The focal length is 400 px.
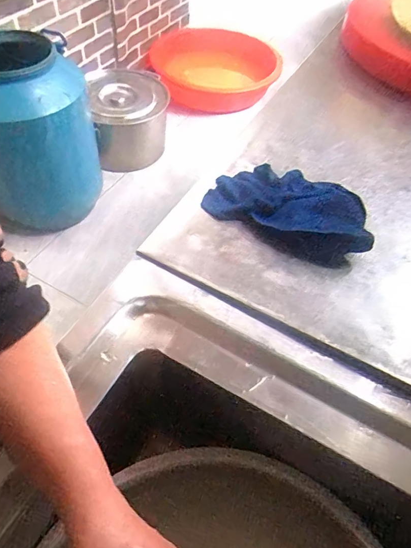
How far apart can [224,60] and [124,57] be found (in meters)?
0.492

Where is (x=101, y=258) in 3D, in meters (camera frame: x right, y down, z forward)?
(-0.375, -0.056, 1.428)

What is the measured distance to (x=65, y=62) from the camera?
3.805 ft

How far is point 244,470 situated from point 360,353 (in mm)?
187

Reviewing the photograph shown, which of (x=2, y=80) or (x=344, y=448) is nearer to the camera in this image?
(x=344, y=448)

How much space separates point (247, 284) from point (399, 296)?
0.157m

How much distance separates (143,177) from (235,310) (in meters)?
1.241

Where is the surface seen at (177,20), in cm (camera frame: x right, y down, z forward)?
(-14.1, -128.4, 198.7)

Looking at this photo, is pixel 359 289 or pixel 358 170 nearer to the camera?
pixel 359 289

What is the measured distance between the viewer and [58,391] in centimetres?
28.8

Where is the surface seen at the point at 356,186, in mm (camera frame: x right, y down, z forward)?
(192, -112, 505)

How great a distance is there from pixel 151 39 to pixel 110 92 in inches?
22.57

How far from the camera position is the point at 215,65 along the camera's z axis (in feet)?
6.434

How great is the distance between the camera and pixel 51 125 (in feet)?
3.683

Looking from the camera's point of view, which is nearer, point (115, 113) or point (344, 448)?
point (344, 448)

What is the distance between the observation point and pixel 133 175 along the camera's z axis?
1549 millimetres

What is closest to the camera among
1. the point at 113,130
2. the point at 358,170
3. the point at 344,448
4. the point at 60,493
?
the point at 60,493

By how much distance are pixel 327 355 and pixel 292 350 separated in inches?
1.29

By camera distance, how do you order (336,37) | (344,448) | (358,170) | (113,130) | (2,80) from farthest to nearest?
(113,130) → (2,80) → (336,37) → (358,170) → (344,448)

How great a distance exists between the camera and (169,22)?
1.967m

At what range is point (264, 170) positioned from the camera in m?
0.489

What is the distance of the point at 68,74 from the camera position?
1168 mm

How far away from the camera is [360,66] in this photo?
0.776 m
